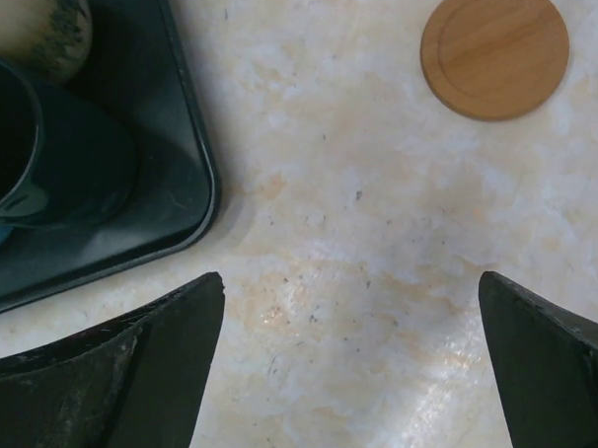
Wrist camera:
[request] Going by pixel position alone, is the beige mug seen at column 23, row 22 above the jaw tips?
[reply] Yes.
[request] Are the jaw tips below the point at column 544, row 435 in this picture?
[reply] No.
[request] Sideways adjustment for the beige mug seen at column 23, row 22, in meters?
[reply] About 0.183 m to the left, I think.
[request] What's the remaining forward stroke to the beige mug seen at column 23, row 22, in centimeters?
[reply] Approx. 15.6 cm.
